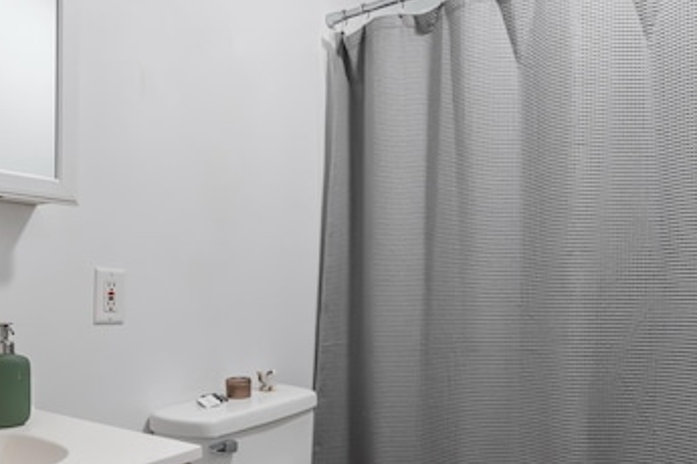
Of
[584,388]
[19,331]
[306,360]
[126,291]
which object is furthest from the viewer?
[306,360]

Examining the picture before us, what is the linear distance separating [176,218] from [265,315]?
16.4 inches

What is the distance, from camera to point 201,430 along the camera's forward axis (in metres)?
1.21

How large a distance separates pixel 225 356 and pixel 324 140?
795mm

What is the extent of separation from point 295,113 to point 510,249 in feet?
2.44

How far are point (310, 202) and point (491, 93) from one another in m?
0.62

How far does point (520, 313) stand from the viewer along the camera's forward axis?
159cm

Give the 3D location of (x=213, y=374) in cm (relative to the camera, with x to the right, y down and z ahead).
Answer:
(-34, 36, 146)

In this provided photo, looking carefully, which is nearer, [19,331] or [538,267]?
[19,331]

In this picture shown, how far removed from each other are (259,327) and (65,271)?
1.99 ft

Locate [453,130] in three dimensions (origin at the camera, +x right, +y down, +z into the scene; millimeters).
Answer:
(294, -288, 1743)

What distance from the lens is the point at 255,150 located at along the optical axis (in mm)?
1640

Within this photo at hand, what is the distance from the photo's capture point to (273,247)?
1695 millimetres

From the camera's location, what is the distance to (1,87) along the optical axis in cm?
103

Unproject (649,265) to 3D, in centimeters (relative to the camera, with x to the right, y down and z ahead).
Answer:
(70, 8, 144)

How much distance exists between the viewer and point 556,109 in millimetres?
1584

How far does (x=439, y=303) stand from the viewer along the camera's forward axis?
1703 mm

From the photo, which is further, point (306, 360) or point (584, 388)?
point (306, 360)

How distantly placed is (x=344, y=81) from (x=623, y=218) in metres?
0.92

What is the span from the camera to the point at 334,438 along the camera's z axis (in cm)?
181

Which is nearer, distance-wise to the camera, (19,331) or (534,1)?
(19,331)

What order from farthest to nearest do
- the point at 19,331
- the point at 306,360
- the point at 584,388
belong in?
the point at 306,360
the point at 584,388
the point at 19,331

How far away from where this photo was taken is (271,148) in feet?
5.59
